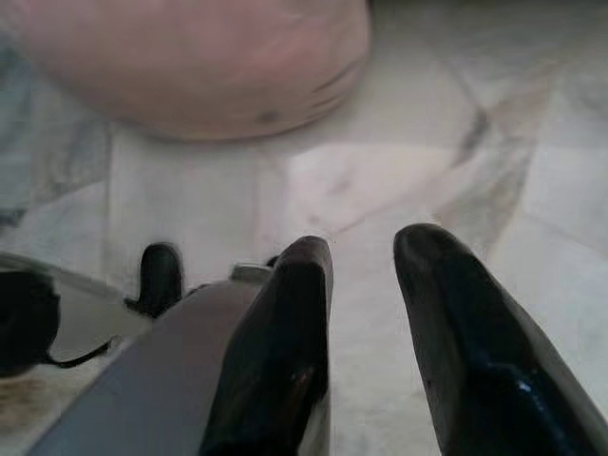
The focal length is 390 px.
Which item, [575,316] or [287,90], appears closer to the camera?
[287,90]

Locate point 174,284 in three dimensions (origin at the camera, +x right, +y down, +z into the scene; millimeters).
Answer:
(-210, 103, 623)

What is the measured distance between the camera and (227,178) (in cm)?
64.1

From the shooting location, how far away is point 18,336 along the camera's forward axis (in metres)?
0.313

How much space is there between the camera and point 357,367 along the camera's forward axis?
2.018 ft

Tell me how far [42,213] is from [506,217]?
2.579 feet

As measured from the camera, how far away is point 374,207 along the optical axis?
624mm

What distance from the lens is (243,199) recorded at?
0.640m

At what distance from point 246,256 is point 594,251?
55.8 cm

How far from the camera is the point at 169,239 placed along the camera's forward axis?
64.4 cm

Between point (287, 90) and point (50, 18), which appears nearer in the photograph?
point (50, 18)

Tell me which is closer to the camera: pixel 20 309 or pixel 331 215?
pixel 20 309

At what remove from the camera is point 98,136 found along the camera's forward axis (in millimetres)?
657

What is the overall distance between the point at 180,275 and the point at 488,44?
66.2cm

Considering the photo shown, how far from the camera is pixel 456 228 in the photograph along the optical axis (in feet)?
2.017

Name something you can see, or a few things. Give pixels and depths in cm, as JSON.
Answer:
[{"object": "pillow", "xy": [191, 57], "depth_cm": 37.8}]

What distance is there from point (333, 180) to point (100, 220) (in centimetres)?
40.5

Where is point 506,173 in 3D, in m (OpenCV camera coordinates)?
(0.331, -0.078, 0.610)
